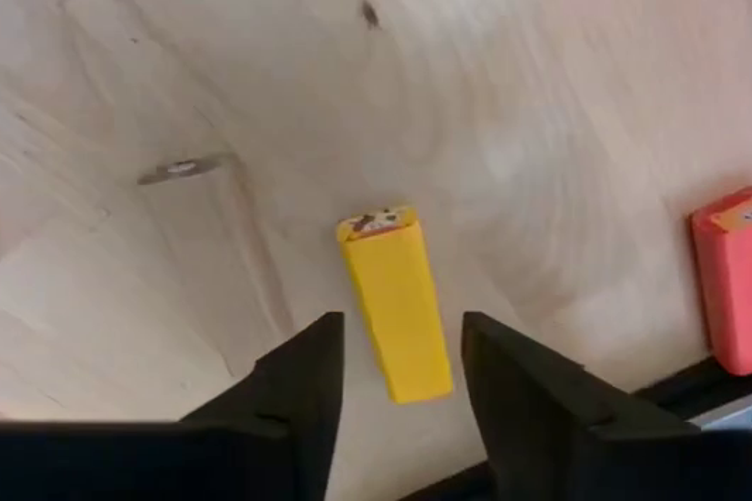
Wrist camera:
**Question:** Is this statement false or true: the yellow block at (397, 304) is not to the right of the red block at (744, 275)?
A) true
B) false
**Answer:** A

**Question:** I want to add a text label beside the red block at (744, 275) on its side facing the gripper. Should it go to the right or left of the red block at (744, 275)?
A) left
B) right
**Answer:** A

